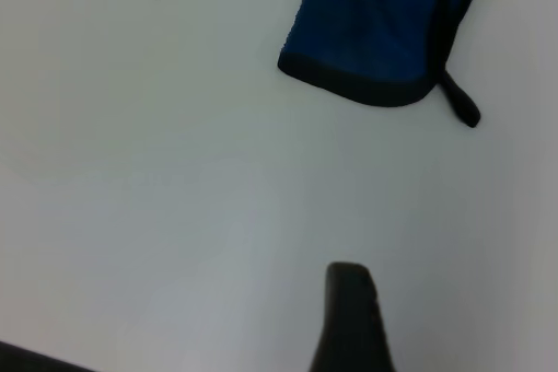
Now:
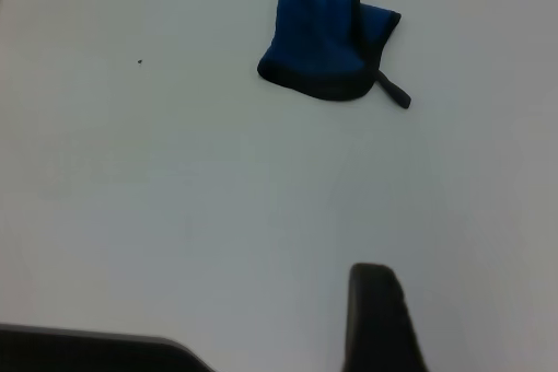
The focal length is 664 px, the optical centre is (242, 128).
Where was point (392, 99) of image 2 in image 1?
[455, 112]
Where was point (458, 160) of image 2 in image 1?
[519, 211]
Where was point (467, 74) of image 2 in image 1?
out of view
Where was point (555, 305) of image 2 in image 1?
out of view
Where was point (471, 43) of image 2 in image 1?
out of view
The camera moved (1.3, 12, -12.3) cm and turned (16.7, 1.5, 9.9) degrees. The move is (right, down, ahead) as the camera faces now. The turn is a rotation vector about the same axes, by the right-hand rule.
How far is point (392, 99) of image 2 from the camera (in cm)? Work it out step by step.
Same point in image 1: (455, 112)
Lens distortion: small
With the camera's turn undone = (455, 112) rotated by (-16.7, -1.5, -9.9) degrees = (453, 272)
Parallax in y = 272 - 99 = 173 px
Pixels from centre = 272 - 128 = 144 px
Depth = (focal length * move down - pixels from centre * move ahead) / parallax = (664 * 12 - 144 * (-12.3)) / 173 = (7968 - (-1771.2)) / 173 = 9739.2 / 173 = 56.3 cm
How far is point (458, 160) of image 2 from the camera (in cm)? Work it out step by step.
Same point in image 1: (519, 211)
Lens distortion: small
With the camera's turn undone = (519, 211) rotated by (-16.7, -1.5, -9.9) degrees = (546, 365)
Parallax in y = 365 - 160 = 205 px
Pixels from centre = 365 - 128 = 237 px
Depth = (focal length * move down - pixels from centre * move ahead) / parallax = (664 * 12 - 237 * (-12.3)) / 205 = (7968 - (-2915.1)) / 205 = 10883.1 / 205 = 53.1 cm
